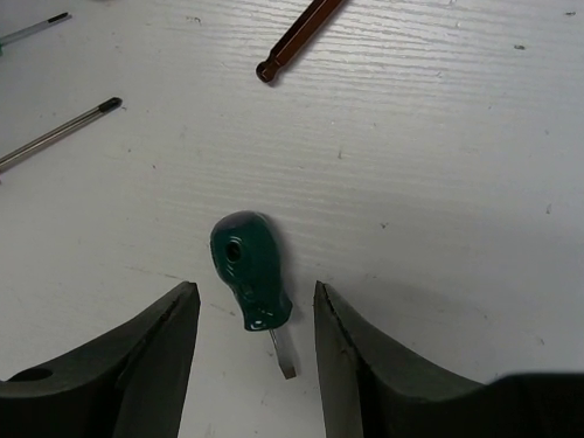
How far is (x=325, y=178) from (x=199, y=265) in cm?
8.7

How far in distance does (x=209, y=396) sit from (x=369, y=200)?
15.4cm

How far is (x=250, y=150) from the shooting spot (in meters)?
0.24

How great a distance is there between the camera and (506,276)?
224 mm

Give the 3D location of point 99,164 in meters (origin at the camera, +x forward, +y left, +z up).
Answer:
(0.258, 0.110, 0.031)

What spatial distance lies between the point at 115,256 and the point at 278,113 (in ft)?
0.42

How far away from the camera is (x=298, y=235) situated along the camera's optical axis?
242 mm

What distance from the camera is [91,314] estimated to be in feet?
0.92

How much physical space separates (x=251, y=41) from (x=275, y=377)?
0.18 meters

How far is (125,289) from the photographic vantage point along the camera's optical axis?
0.888ft

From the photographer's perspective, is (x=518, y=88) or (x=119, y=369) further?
(x=518, y=88)

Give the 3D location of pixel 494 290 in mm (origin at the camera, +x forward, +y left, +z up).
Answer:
(227, -100, -35)

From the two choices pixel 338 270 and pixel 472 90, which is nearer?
pixel 472 90

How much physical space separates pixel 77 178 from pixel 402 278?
0.19 meters

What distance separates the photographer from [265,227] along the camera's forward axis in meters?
0.23

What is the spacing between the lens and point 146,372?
0.09 m

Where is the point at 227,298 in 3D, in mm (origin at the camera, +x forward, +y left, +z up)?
(258, 37, -45)

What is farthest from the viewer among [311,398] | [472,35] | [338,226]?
[311,398]

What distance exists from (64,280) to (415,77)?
23.3cm

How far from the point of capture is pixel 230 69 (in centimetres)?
23.3

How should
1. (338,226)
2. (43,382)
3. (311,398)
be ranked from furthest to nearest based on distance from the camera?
(311,398), (338,226), (43,382)

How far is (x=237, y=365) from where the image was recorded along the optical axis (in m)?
0.27

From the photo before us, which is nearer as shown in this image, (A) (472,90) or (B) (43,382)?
(B) (43,382)
